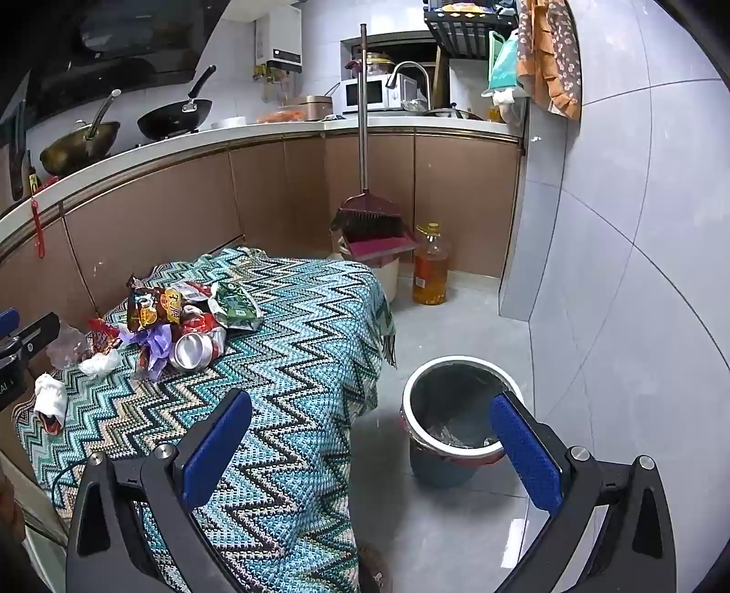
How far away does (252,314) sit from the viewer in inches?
14.52

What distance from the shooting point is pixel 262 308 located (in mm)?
417

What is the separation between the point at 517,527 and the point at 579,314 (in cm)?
54.8

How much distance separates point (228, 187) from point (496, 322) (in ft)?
3.770

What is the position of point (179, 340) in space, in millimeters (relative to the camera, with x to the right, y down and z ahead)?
(-250, 39, 304)

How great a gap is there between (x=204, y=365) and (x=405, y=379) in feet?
2.256

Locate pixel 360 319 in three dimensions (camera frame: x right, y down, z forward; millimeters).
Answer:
(-16, 13, 406)

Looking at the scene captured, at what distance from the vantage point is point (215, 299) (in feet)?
1.228

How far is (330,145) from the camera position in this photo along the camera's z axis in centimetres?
118.5

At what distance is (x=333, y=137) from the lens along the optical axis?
1156mm

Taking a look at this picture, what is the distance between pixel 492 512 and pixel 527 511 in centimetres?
9.8

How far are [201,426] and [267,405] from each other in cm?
21.1

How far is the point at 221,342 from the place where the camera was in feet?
1.077

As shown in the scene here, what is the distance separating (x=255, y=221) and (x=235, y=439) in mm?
994

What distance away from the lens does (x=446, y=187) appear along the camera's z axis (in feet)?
3.649

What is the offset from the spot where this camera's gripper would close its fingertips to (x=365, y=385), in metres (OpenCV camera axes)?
(-0.009, 0.061, 0.232)

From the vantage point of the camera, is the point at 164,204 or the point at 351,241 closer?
the point at 164,204

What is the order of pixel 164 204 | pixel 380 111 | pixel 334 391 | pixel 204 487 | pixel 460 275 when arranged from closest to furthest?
pixel 204 487 < pixel 334 391 < pixel 164 204 < pixel 460 275 < pixel 380 111

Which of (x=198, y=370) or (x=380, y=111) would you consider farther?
(x=380, y=111)

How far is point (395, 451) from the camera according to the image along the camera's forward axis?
2.246 feet

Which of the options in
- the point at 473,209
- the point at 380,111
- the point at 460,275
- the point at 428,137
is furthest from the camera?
the point at 380,111

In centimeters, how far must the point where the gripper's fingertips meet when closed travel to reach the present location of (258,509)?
16.6

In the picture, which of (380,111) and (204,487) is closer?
(204,487)

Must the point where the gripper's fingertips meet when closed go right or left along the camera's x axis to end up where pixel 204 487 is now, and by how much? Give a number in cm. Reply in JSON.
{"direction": "left", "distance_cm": 5.2}

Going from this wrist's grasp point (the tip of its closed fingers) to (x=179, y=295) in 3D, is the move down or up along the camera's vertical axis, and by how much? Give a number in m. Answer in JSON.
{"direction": "up", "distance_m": 0.059}

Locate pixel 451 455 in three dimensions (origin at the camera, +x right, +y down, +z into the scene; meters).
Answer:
(0.136, 0.244, 0.419)

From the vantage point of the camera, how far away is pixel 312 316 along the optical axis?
398 mm
